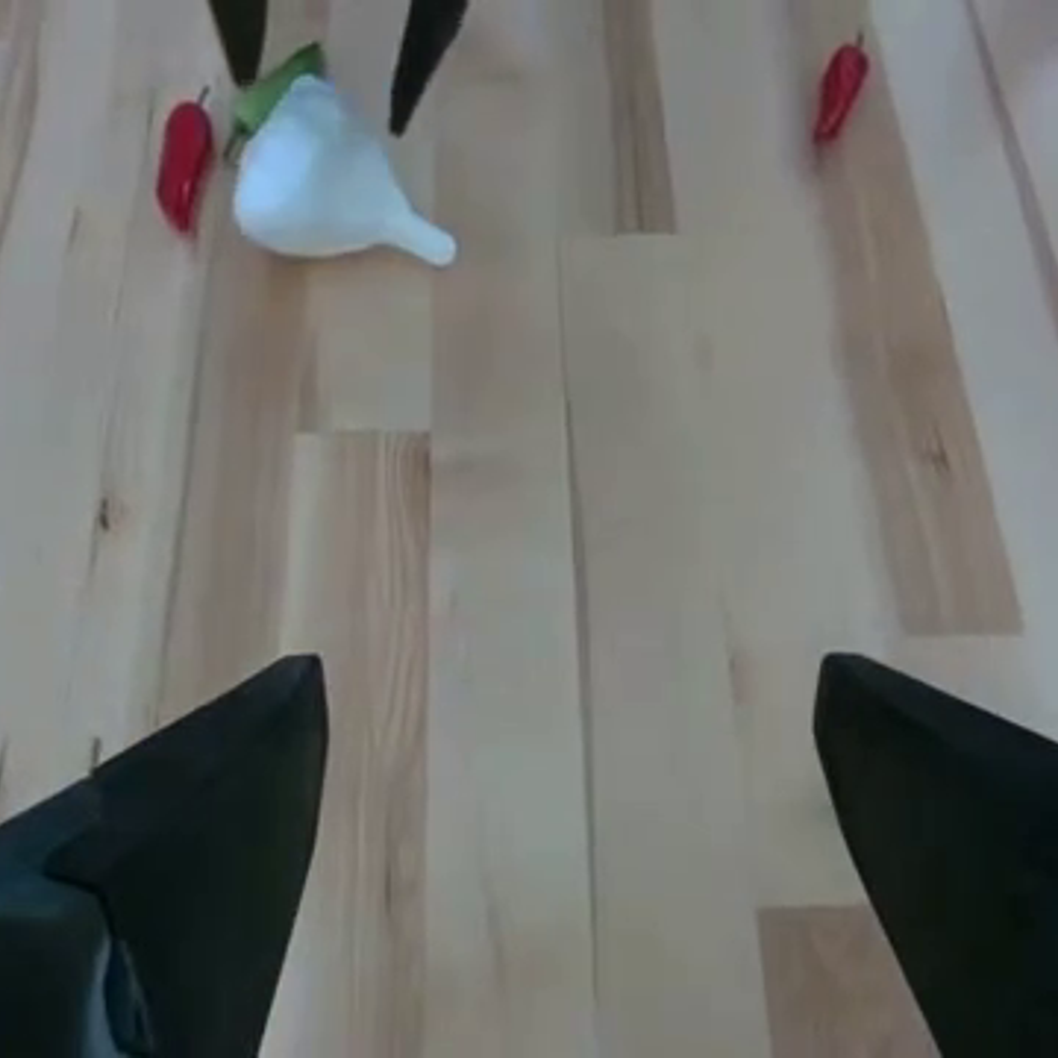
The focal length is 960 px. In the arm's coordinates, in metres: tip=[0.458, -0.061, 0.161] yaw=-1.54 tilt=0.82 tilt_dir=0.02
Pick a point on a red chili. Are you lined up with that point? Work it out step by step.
Red chili: pixel (186, 130)
Spot straight below the gripper: (523, 886)
Gap right in the image ≈ -0.117 m
Gap up in the image ≈ 0.255 m
Image right, in the arm's axes = (cos(yaw), sin(yaw)) = (cos(-1.54), sin(-1.54)) = (0.031, -1.000)
Image up, in the arm's axes = (-sin(yaw), cos(yaw)) = (1.000, 0.031)
Move = gap right * image right + gap up * image up = -0.117 * (0.031, -1.000) + 0.255 * (1.000, 0.031) = (0.251, 0.125) m
Target = tip + move = (0.458, -0.061) + (0.251, 0.125) = (0.709, 0.064) m
Length of the move = sqrt(0.251^2 + 0.125^2) = 0.280 m
Lined up (within 0.02 m)? 0.280 >= 0.02, so no
